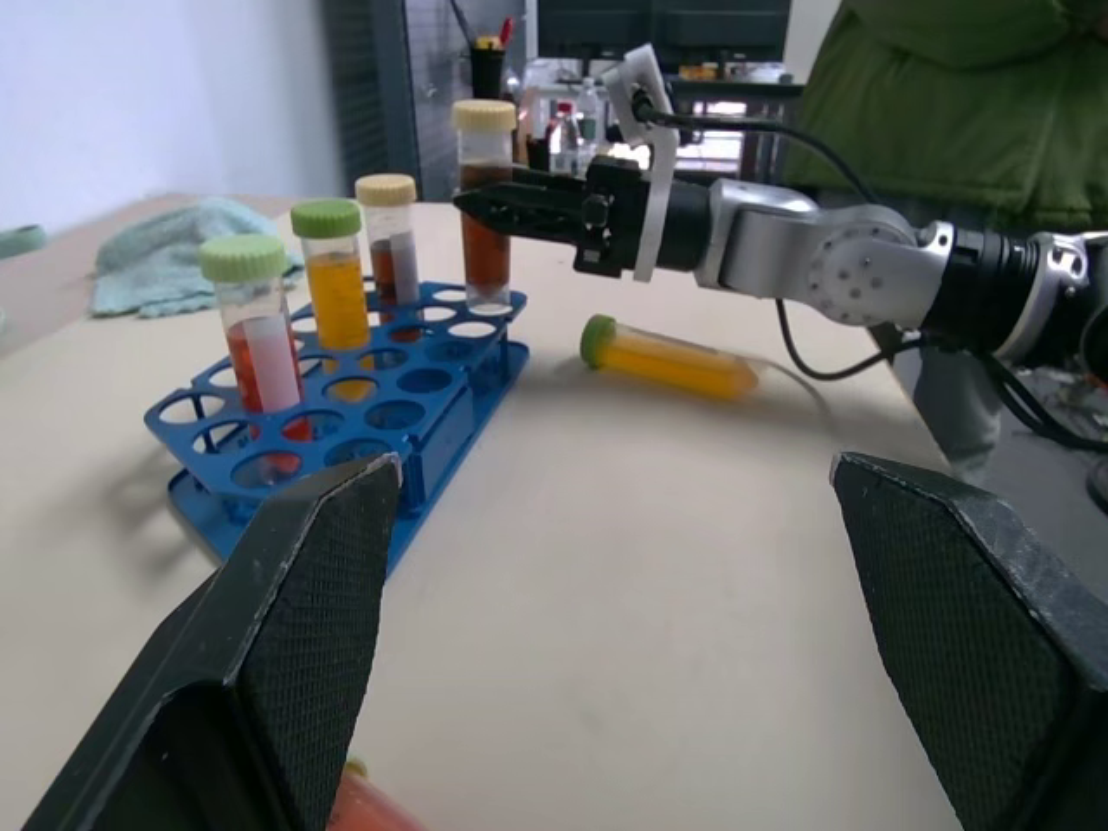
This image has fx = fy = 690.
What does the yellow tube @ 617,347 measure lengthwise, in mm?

I'd say 109 mm.

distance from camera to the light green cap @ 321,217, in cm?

It's 33 cm away.

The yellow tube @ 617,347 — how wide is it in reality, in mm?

I'd estimate 28 mm.

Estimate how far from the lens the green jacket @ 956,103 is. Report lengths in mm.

I'd estimate 862 mm.

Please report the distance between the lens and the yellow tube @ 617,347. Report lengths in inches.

It's 17 in away.

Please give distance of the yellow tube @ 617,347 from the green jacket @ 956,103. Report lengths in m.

Around 0.73 m.

